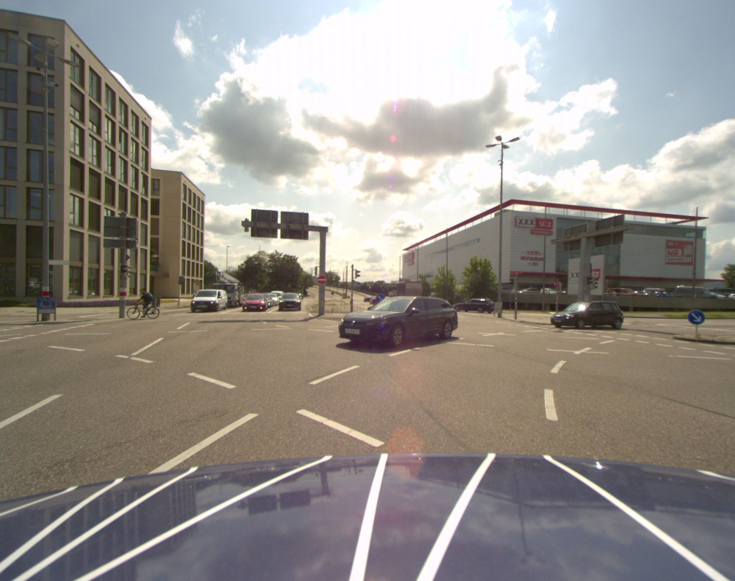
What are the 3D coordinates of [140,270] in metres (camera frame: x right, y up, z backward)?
(-31.01, 2.75, -45.61)

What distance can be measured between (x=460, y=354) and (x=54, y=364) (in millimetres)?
9590

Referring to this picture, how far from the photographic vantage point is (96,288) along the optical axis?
121ft

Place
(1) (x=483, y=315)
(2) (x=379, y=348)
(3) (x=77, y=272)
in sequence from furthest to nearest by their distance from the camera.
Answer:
(3) (x=77, y=272), (1) (x=483, y=315), (2) (x=379, y=348)

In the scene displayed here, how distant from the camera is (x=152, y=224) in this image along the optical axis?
194 ft

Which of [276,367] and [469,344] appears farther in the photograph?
[469,344]

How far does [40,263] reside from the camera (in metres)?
31.4

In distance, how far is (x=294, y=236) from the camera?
70.2ft

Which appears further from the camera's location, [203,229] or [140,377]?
[203,229]

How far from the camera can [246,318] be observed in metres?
19.7

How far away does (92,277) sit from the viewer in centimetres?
3597

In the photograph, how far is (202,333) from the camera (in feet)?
41.3

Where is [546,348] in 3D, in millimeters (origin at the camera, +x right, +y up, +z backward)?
(5805, -1862, -9872)

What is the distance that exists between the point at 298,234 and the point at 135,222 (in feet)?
31.3

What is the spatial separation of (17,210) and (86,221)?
4.67 m

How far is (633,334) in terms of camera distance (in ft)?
45.8

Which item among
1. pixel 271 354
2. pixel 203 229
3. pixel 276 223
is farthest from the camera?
pixel 203 229

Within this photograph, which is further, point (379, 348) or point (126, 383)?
point (379, 348)

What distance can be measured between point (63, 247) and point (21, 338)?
87.0ft

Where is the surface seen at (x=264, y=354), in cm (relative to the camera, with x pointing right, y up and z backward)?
(-271, -172, -859)

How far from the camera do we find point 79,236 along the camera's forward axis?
33962 mm

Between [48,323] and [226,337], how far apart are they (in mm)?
12774

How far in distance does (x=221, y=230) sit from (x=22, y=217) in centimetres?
4193
